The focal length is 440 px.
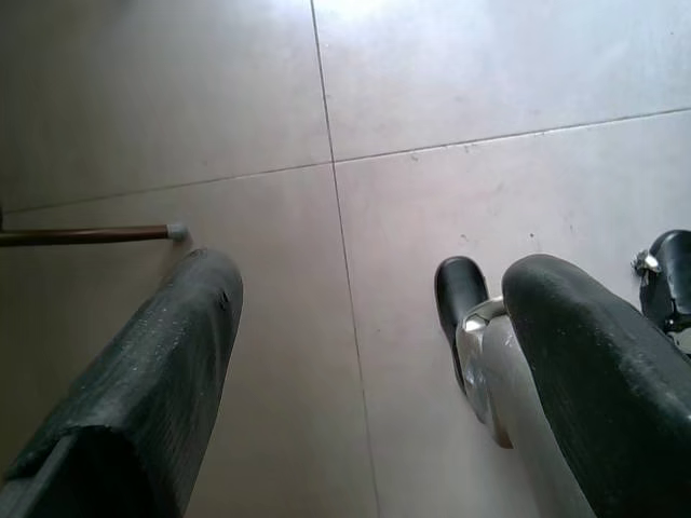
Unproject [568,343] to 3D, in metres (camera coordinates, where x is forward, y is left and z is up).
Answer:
(0.075, -0.038, -0.014)

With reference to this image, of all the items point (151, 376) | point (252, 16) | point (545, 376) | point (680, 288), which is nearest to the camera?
point (151, 376)

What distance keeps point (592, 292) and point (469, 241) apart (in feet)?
1.84

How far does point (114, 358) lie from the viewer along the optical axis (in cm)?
6.1

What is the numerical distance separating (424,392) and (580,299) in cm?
61.3

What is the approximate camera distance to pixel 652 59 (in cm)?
56.6

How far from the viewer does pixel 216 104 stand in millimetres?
654

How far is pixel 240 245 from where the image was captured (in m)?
0.67

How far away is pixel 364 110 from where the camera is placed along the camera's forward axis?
0.62 metres

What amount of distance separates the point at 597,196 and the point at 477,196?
161mm

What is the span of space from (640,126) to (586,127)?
0.07 m

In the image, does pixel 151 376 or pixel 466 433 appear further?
pixel 466 433

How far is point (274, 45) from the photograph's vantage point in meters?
0.63

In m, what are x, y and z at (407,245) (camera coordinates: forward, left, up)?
(0.636, -0.087, 0.022)

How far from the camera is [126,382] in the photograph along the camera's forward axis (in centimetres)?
5.7

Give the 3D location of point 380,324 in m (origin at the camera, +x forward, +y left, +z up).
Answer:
(0.653, -0.049, -0.096)

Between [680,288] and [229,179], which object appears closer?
[680,288]

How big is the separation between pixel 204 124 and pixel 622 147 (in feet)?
1.97

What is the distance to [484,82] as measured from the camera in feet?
1.96

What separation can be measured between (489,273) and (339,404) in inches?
11.97

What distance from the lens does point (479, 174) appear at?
0.61 metres

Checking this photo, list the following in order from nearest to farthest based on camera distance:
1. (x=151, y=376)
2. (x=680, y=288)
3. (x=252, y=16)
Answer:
(x=151, y=376) → (x=680, y=288) → (x=252, y=16)

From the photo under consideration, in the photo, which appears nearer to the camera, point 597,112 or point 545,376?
point 545,376
